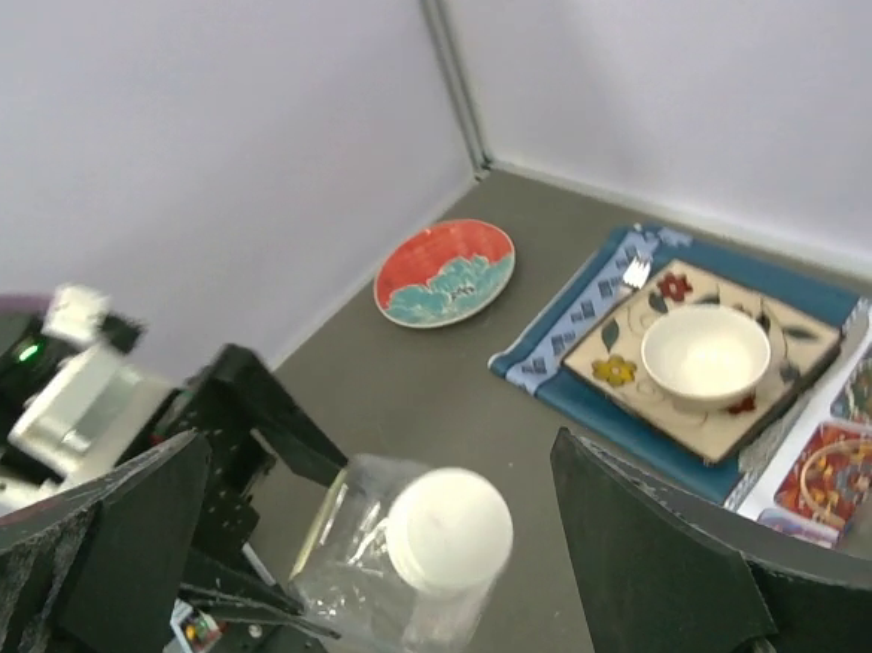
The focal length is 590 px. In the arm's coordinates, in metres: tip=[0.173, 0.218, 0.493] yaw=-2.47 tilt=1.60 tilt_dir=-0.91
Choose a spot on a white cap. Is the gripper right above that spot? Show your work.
White cap: at (449, 530)
Spot straight below the gripper: (447, 544)
Gap right in the picture ≈ 0.001 m
Gap up in the picture ≈ 0.004 m
Picture right, in the arm's axes = (cos(yaw), sin(yaw)) = (cos(-2.47), sin(-2.47)) = (-0.783, -0.622)
Picture up, in the arm's axes = (-sin(yaw), cos(yaw)) = (0.622, -0.783)
Move = gap right · picture right + gap up · picture up = 0.001 · (-0.783, -0.622) + 0.004 · (0.622, -0.783) = (0.002, -0.004) m
Goal = tip + move = (0.173, 0.218) + (0.002, -0.004) = (0.175, 0.214) m
Distance to move = √(0.002² + (-0.004)²) = 0.004 m
Lined up (within 0.02 m)? 0.004 < 0.02, so yes
